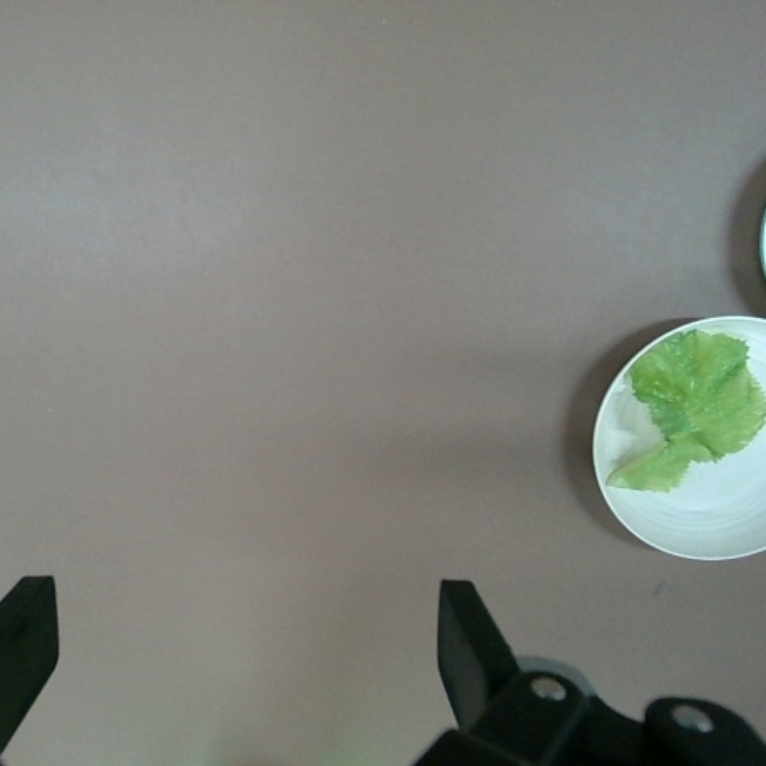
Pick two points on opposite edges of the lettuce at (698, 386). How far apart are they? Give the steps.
Real size ≈ 13.5 cm
Opposite edges: (681, 478), (708, 334)
Size in the image = √((708 - 681)² + (478 - 334)²) = 147 px
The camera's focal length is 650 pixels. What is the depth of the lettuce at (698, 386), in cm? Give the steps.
Distance = focal length · real size / size in the image = 650 · 13.5 / 147 = 59.7 cm
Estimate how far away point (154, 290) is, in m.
0.611
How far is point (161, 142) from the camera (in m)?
0.589
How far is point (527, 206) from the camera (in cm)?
58.2
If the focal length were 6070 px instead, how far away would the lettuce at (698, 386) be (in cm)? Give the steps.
Distance = focal length · real size / size in the image = 6070 · 13.5 / 147 = 557.4 cm
